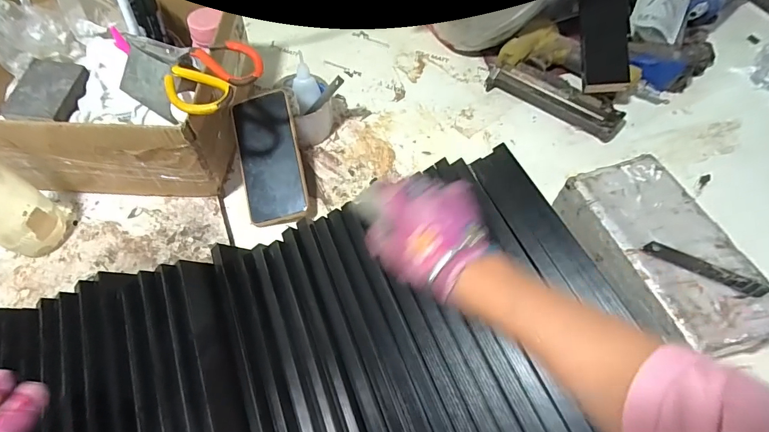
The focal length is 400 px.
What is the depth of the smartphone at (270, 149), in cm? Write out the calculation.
Edges: (258, 95), (282, 223)
Actual size parallel to the image plane ≈ 16.7 cm
Apparent size = √((282 − 258)² + (223 − 95)²) = 130 px
Distance = focal length × actual size / apparent size = 400 × 16.7 / 130 = 51.4 cm
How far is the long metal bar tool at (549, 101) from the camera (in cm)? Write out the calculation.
Edges: (489, 68), (623, 127)
Actual size parallel to the image plane ≈ 20.3 cm
Apparent size = √((623 − 489)² + (127 − 68)²) = 146 px
Distance = focal length × actual size / apparent size = 400 × 20.3 / 146 = 55.6 cm
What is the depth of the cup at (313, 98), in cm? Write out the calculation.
Edges: (342, 78), (300, 145)
Actual size parallel to the image plane ≈ 10.8 cm
Apparent size = √((342 − 300)² + (145 − 78)²) = 79 px
Distance = focal length × actual size / apparent size = 400 × 10.8 / 79 = 54.7 cm
